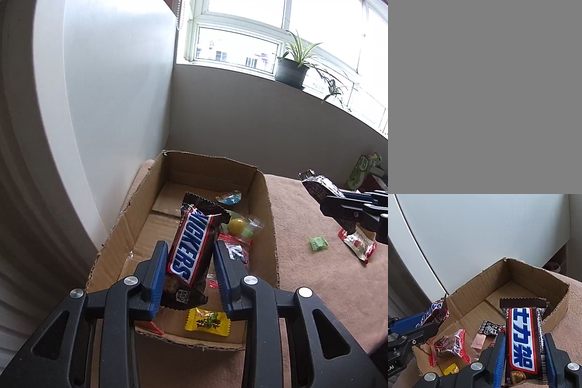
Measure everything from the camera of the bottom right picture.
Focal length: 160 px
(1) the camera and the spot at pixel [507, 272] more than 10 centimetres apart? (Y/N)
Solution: Y
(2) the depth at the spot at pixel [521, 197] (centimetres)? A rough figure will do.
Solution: That's 38 centimetres.
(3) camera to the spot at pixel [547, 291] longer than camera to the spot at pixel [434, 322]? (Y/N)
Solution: Y
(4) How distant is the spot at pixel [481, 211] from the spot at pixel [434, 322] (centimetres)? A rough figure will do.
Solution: Close to 26 centimetres.
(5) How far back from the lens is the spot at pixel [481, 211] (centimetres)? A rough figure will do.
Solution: Around 32 centimetres.
